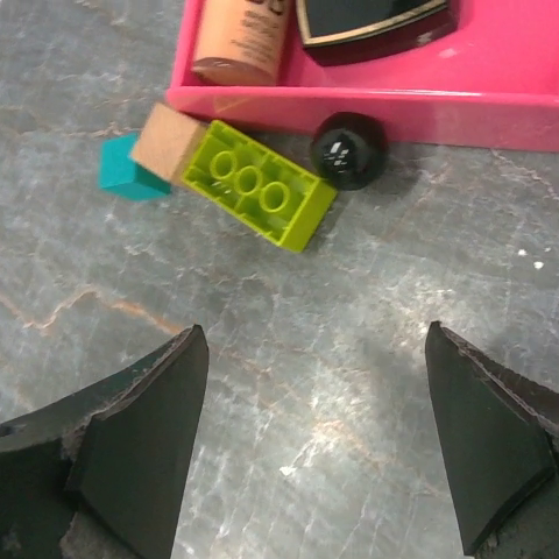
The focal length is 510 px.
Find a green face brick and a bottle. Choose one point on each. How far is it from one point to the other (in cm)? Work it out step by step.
Green face brick: at (277, 197), depth ≈ 21.7 cm
Bottle: at (230, 61), depth ≈ 20.7 cm
Difference across the image ≈ 5.8 cm
Depth difference = 21.7 − 20.7 = 1.0 cm
Straight-line distance = √(difference across the image² + depth difference²) = √(5.8² + 1.0²) = 5.9 cm
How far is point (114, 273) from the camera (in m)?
0.274
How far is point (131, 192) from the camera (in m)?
0.259
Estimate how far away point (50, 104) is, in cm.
31.5
